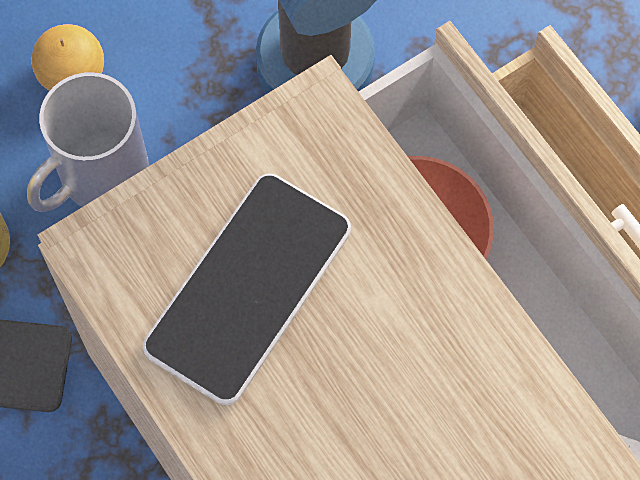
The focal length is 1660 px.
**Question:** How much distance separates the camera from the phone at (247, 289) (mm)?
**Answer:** 1086 mm

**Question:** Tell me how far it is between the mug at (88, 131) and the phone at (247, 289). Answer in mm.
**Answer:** 377 mm

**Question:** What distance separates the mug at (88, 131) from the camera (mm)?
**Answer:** 1409 mm

